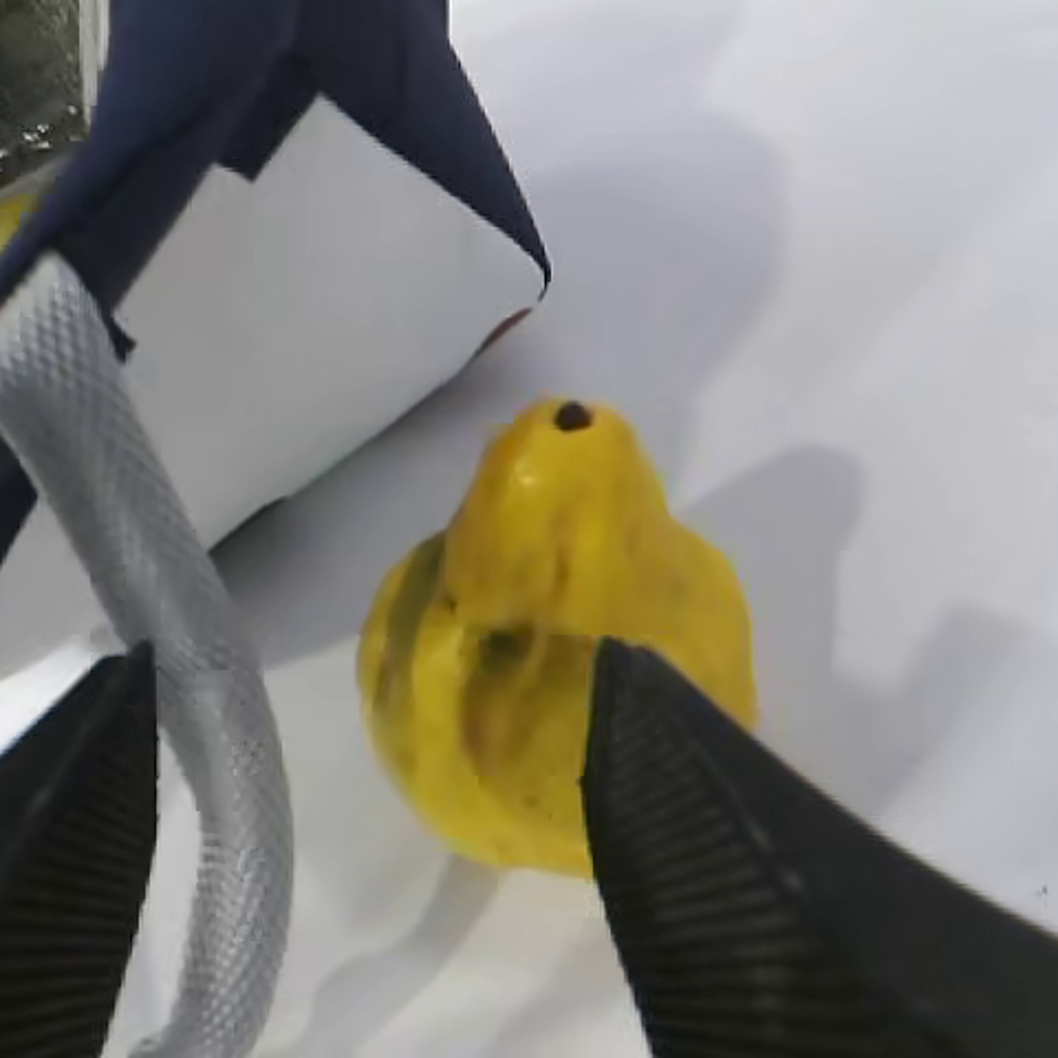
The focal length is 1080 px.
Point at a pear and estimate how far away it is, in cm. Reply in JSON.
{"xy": [552, 629], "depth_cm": 17.4}
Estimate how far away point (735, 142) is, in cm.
36.3
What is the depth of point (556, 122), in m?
0.417
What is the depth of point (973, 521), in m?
0.233
